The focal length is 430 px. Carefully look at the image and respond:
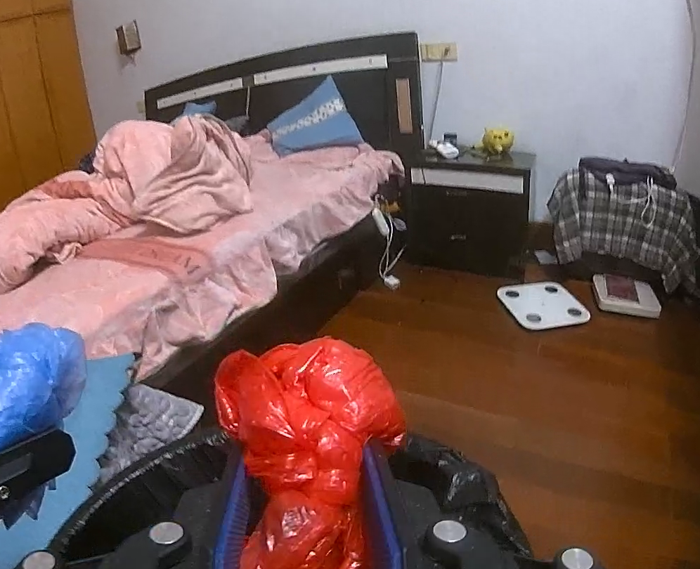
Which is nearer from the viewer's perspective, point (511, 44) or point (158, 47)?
point (511, 44)

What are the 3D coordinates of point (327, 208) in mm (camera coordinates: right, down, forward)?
(-74, -259, 1452)

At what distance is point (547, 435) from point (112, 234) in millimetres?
1391

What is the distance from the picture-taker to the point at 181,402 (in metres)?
0.579

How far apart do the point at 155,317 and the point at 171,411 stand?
382mm

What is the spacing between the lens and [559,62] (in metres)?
1.541

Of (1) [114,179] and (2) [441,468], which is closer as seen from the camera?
(2) [441,468]

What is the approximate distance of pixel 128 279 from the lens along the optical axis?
0.895 meters

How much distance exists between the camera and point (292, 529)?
94mm

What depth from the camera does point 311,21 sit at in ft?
6.465

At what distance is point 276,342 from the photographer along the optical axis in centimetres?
124.7

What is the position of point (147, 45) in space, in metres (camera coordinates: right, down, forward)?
(-1.370, -1.773, 2.504)

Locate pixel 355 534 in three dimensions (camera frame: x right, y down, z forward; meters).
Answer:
(0.003, 0.065, 0.099)

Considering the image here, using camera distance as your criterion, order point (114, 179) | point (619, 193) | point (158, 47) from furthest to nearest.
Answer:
point (158, 47) → point (619, 193) → point (114, 179)

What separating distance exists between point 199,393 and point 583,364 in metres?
1.116

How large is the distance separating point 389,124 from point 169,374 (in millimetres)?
1570

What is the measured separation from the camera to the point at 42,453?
0.116 m

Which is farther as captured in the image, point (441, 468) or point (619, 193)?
point (619, 193)

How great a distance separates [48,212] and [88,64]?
110.58 inches

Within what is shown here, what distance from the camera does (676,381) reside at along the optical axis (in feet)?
3.449

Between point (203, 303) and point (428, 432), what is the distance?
0.639 metres

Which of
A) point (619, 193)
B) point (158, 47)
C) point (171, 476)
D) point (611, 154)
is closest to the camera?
point (171, 476)

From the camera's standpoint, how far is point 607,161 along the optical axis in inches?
59.79
